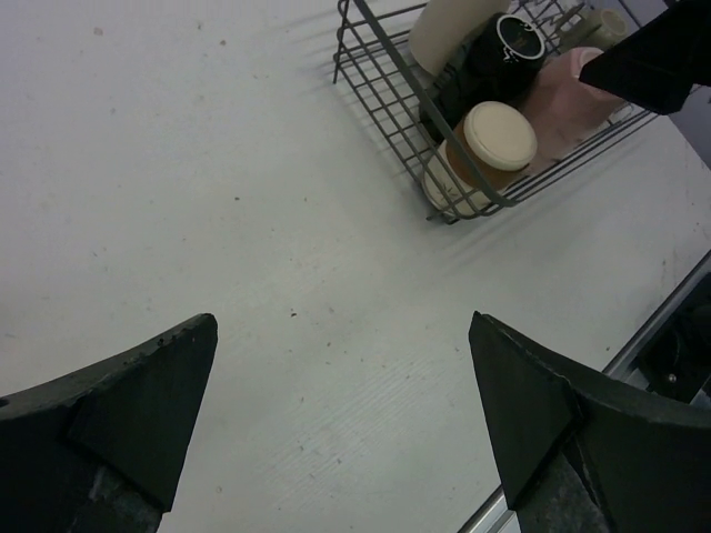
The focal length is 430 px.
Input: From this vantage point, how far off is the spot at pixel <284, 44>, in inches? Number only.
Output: 17.4
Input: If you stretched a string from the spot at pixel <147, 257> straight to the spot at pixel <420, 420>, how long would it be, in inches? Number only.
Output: 10.4
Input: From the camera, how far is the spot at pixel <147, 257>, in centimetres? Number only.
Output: 34.0
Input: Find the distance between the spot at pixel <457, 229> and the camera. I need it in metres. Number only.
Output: 0.445
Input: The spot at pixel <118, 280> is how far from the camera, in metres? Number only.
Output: 0.329
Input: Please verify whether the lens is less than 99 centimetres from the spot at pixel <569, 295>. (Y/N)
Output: Y
